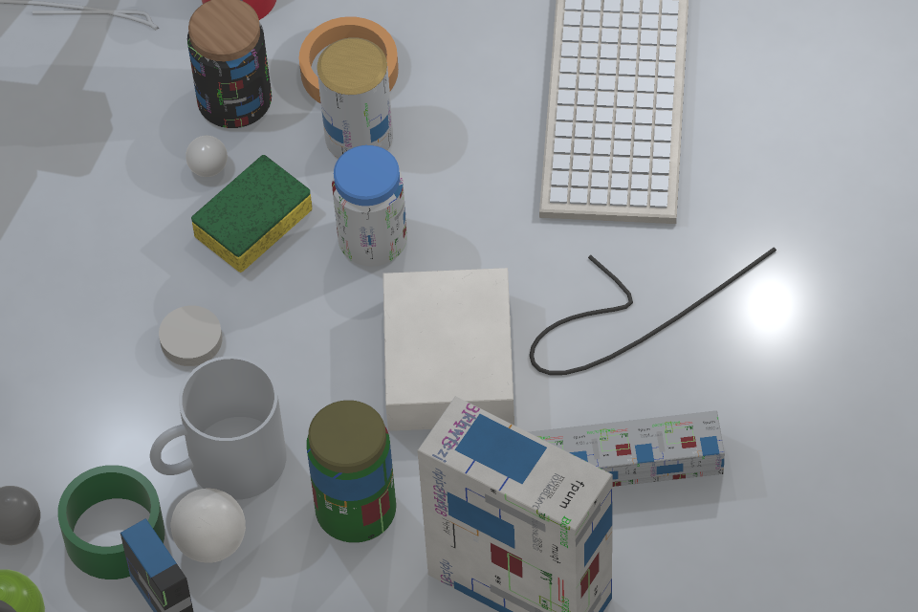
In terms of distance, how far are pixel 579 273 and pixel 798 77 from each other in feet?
1.018

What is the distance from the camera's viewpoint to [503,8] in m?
3.613

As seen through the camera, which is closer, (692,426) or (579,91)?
(692,426)

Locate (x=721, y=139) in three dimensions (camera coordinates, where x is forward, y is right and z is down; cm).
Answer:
(352.0, 25.3, -16.1)

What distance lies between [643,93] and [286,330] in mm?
425

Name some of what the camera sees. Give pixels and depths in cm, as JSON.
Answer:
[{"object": "box", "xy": [513, 516], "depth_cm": 308.5}, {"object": "sponge", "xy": [251, 213], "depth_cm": 345.2}]

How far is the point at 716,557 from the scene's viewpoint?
3.275 metres

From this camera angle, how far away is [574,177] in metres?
3.481

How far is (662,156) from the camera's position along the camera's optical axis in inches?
137.43

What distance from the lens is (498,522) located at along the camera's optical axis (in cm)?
311.0

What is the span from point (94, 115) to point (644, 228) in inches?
21.65

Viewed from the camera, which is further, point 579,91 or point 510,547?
point 579,91

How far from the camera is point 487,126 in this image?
3537 mm

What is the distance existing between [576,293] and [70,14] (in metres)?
0.600

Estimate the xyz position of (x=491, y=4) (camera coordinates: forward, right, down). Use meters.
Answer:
(3.616, 0.033, -0.298)

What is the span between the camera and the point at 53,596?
3277 millimetres

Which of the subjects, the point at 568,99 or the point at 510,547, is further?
the point at 568,99

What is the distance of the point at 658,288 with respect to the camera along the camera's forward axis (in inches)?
135.07
